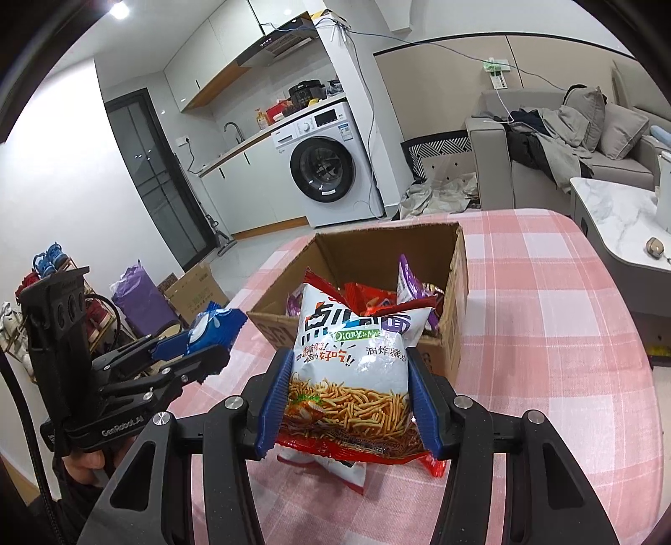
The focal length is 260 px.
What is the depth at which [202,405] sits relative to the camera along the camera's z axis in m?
0.334

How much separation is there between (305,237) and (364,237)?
1.134ft

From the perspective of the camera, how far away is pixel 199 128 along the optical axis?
7.474 feet

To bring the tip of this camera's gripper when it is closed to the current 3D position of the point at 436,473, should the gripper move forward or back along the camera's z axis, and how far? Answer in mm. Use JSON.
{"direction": "forward", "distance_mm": 43}

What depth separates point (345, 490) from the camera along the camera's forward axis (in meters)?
0.191

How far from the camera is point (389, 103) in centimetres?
173.1

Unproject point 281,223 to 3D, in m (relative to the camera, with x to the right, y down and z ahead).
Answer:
(-0.650, -0.668, 2.453)

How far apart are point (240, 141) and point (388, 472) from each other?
3297mm

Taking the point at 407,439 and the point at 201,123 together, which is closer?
the point at 407,439

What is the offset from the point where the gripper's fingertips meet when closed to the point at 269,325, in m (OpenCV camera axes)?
(-0.083, 0.000, 0.134)

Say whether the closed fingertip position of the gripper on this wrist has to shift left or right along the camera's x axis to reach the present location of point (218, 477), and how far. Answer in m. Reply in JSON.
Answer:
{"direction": "left", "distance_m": 0.032}

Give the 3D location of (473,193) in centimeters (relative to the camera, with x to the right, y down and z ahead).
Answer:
(94.2, -72.3, 166.1)

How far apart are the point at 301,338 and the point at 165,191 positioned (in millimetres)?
3051

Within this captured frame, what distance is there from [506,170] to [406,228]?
127.3cm

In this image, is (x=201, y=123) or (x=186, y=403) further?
(x=201, y=123)

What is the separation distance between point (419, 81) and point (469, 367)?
2518 millimetres

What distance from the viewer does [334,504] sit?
18.0cm

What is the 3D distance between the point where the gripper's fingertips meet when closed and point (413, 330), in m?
0.037

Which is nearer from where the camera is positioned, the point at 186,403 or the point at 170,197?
the point at 186,403

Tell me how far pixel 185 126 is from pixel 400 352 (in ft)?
11.155

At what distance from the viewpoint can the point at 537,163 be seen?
94.7cm

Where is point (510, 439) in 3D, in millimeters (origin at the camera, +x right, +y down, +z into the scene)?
(53, 48, 61)

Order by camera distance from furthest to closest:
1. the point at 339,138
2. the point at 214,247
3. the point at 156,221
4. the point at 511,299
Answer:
1. the point at 214,247
2. the point at 156,221
3. the point at 339,138
4. the point at 511,299

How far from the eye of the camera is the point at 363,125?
1534mm

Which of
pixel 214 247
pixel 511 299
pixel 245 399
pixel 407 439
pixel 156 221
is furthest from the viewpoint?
pixel 214 247

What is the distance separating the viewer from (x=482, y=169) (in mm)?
1175

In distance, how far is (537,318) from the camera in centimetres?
26.0
